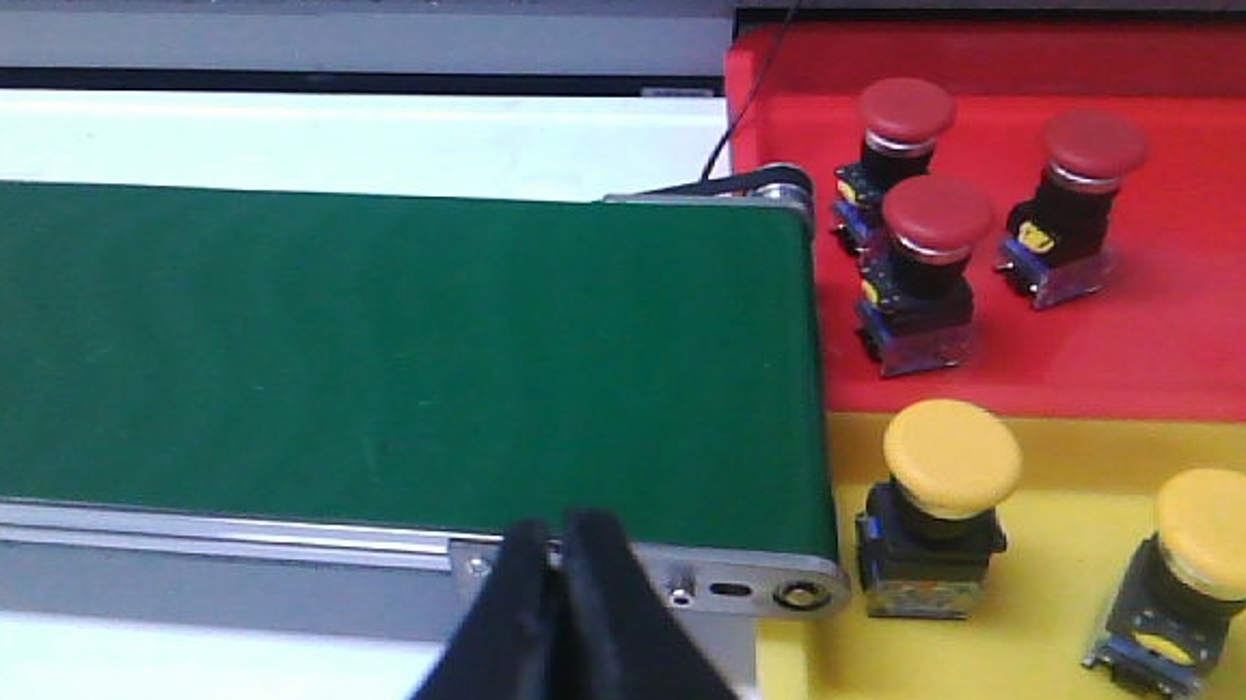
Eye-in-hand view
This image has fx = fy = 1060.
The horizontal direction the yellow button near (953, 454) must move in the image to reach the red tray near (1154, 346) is right.
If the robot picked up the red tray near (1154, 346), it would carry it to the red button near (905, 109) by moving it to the left in the frame.
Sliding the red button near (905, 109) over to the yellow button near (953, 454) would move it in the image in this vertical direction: down.
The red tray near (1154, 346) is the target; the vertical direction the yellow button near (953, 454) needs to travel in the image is up.
